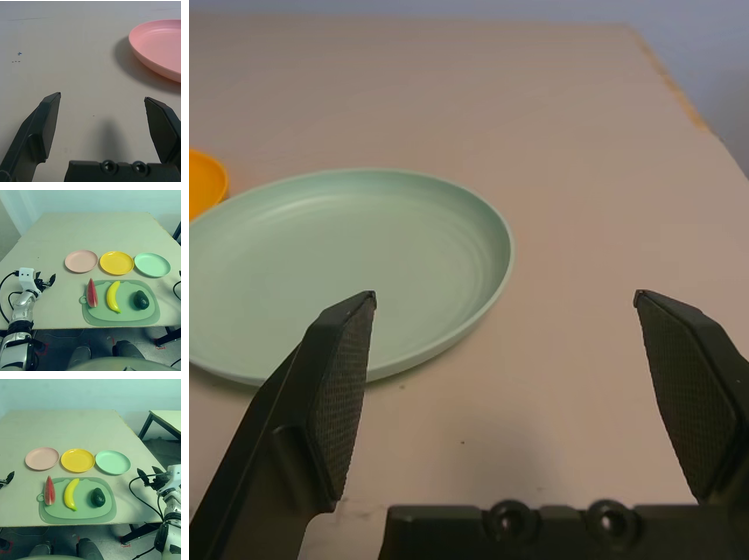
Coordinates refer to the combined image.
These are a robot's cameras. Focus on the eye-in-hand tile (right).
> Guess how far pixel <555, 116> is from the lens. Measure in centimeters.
44.6cm
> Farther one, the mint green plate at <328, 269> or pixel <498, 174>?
pixel <498, 174>
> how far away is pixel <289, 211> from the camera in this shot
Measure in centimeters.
30.9cm
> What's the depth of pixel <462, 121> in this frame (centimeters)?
43.8cm
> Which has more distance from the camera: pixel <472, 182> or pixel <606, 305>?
pixel <472, 182>
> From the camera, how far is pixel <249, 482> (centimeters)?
6.8cm
